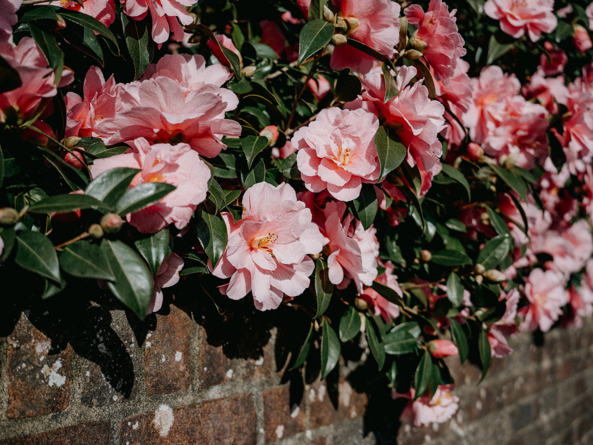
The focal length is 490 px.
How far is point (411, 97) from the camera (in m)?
0.529
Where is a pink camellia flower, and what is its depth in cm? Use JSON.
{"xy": [172, 117], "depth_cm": 44.9}
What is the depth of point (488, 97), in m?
0.813
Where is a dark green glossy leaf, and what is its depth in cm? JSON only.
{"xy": [128, 276], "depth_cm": 40.6}
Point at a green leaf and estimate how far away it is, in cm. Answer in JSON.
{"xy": [67, 203], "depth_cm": 40.2}
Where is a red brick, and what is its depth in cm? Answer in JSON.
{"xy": [194, 423], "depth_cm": 60.3}
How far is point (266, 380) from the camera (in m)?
0.690
